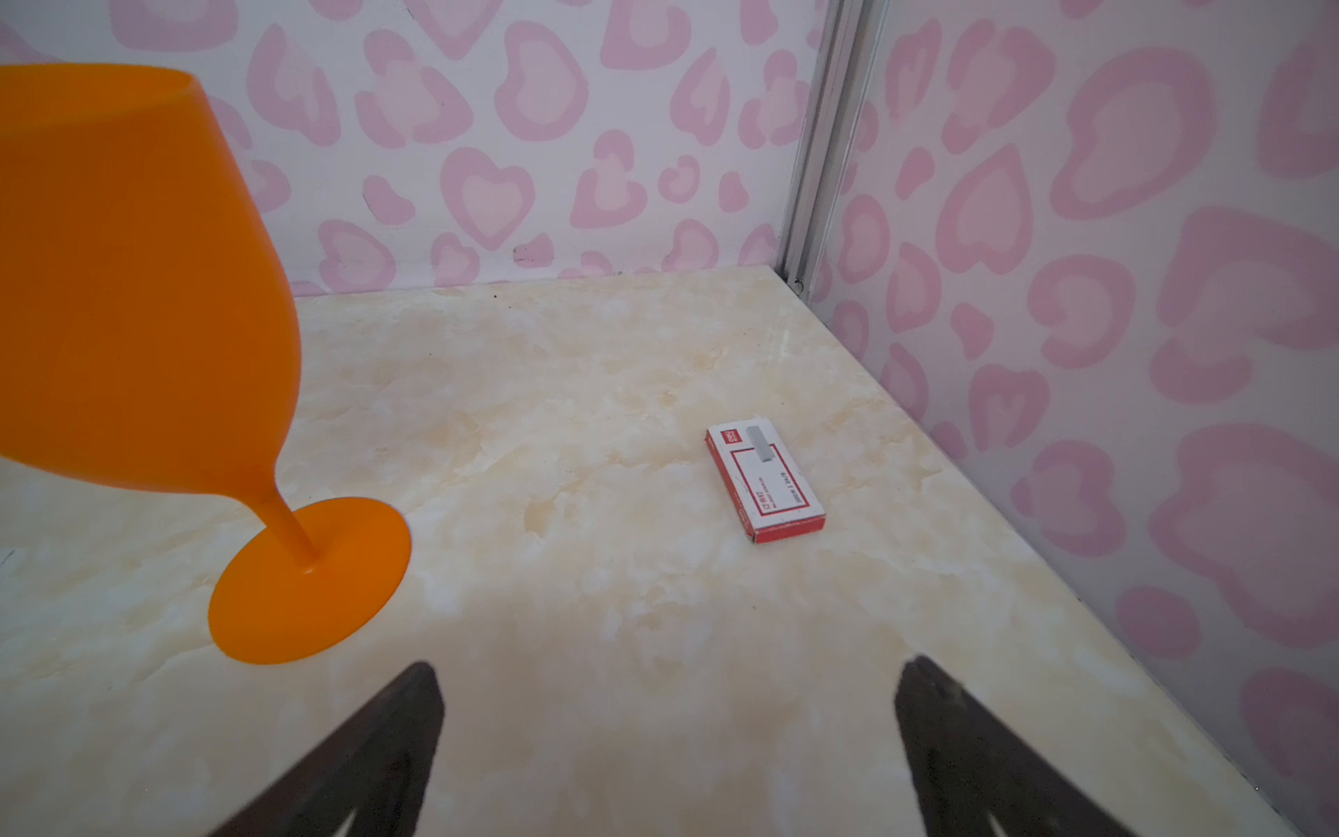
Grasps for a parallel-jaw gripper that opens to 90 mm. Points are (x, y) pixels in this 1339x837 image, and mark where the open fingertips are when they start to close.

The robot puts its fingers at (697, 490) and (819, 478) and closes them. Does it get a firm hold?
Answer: Yes

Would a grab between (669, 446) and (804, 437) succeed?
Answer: Yes

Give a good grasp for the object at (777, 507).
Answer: [[705, 490], [808, 471]]

